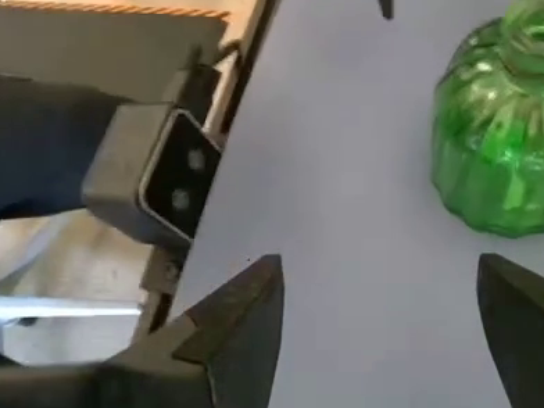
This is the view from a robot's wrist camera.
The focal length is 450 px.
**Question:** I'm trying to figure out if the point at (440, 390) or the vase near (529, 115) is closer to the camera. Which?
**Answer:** The vase near (529, 115)

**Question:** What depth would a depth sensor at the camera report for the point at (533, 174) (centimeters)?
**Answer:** Approx. 13.4 centimetres

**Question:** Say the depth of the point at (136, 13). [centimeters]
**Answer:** Approx. 162.5 centimetres

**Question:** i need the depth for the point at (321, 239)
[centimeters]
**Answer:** Approx. 19.5 centimetres

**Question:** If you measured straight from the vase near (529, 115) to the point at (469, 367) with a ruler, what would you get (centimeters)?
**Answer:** Approx. 9.1 centimetres

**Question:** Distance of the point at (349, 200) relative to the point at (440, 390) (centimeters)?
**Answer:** Approx. 8.5 centimetres

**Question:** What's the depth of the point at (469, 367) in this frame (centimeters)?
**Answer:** Approx. 15.6 centimetres

